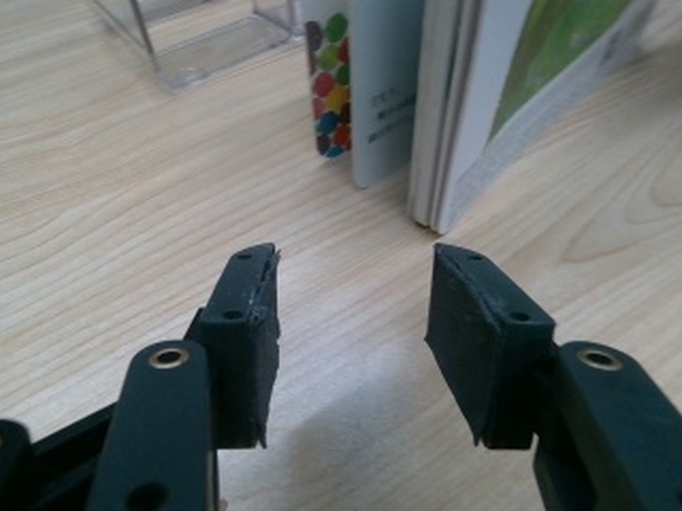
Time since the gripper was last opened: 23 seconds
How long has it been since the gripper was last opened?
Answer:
It has been 23 seconds since the gripper was last opened.
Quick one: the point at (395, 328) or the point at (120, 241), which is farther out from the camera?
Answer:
point at (120, 241)
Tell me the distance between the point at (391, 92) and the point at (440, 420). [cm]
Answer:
10.4
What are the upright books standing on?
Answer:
They are standing on a light wood-grain surface.
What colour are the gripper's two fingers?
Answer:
The gripper's fingers are black.
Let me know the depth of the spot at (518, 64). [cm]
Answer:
14.5
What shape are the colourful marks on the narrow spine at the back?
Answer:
Round dots
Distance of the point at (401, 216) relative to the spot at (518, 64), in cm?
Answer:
6.1
